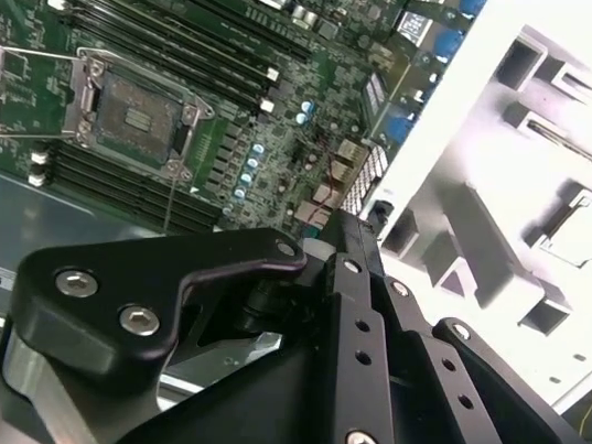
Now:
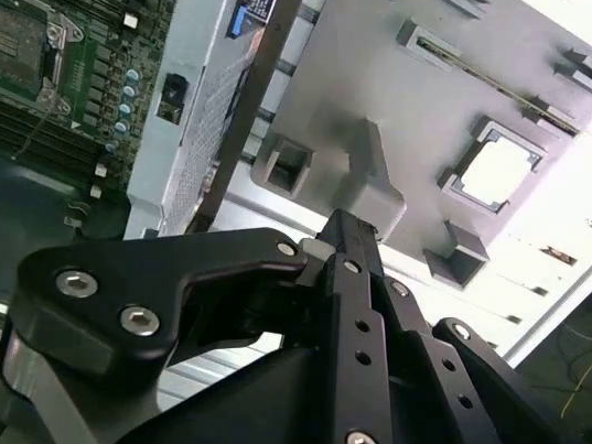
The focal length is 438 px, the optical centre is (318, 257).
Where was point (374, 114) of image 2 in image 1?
[473, 181]
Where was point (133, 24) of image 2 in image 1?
[270, 109]
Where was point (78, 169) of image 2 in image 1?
[195, 229]
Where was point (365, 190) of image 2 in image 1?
[512, 280]
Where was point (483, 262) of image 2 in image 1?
[567, 314]
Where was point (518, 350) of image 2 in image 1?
[581, 386]
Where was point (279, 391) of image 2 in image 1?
on the gripper
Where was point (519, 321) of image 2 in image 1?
[584, 359]
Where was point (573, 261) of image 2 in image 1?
out of view
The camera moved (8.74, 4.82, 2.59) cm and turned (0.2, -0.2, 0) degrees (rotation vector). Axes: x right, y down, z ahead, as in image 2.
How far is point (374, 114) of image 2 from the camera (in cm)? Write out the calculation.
Match in image 1: (473, 181)
Lens distortion: small
With the camera's turn undone = (473, 181) rotated by (-0.2, 0.2, 0) degrees = (475, 182)
Shift in x = 475 - 374 = 101 px
Pixels from centre = 475 - 318 = 157 px
Depth = (focal length * move right - pixels from centre * move ahead) / shift = (438 * 8.74 - 157 * 2.59) / 101 = (3828.12 - 406.63) / 101 = 3421.49 / 101 = 33.9 cm
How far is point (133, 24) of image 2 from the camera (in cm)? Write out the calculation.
Match in image 1: (270, 109)
Lens distortion: small
With the camera's turn undone = (270, 109) rotated by (-0.2, 0.2, 0) degrees = (272, 111)
Shift in x = 272 - 133 = 139 px
Pixels from centre = 272 - 318 = -46 px
Depth = (focal length * move right - pixels from centre * move ahead) / shift = (438 * 8.74 - (-46) * 2.59) / 139 = (3828.12 - (-119.14)) / 139 = 3947.26 / 139 = 28.4 cm
